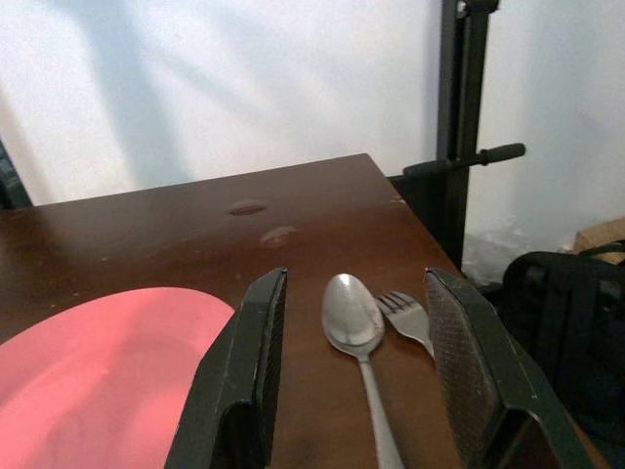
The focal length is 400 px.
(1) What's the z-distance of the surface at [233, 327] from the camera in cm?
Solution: 8.1 cm
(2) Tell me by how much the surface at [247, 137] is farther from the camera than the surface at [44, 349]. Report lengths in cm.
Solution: 52.6 cm
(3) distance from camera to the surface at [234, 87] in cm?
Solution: 76.6 cm
